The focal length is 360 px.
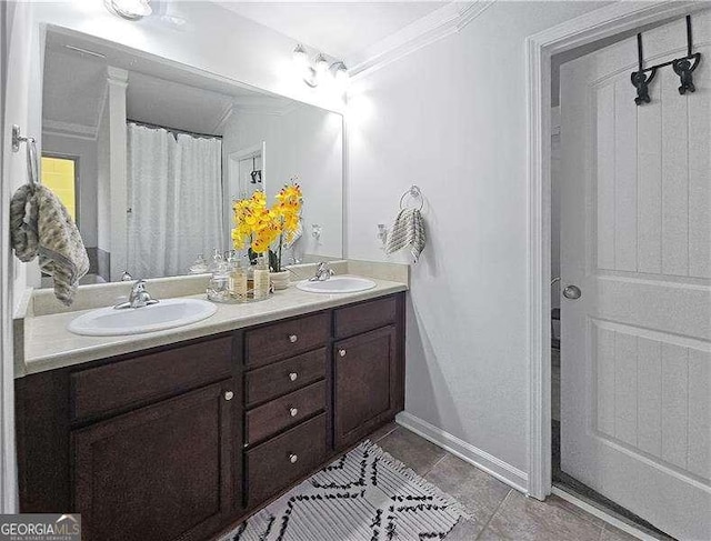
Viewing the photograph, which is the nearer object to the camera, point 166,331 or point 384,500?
point 166,331

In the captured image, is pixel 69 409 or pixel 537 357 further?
pixel 537 357

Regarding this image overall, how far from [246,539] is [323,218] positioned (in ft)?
5.77

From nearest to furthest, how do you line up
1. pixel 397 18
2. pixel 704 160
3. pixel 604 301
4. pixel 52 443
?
pixel 52 443 → pixel 704 160 → pixel 604 301 → pixel 397 18

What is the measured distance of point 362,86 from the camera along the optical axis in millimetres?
2365

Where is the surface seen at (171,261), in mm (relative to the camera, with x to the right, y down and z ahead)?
(-899, -43, 1768)

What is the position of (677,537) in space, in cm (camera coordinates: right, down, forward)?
(121, 100, 136)

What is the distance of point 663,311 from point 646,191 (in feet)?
1.54

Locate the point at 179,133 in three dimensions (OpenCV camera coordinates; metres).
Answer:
(-0.88, -0.68, 1.80)

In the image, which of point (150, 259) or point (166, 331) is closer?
point (166, 331)

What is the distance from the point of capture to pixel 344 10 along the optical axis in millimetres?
1914

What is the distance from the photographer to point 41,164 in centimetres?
141

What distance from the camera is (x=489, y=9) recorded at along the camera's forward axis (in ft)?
5.56

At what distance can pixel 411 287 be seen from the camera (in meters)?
2.15

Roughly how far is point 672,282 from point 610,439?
722mm

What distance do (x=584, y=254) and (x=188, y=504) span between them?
6.14 ft

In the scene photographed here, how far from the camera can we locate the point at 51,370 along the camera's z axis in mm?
983

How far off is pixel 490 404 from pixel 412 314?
0.63 meters

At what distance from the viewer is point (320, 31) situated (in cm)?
212

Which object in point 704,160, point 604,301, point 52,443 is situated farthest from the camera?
point 604,301

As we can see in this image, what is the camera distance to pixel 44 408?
0.98 m

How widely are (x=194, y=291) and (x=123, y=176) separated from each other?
2.01ft

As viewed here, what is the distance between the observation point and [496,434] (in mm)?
1779
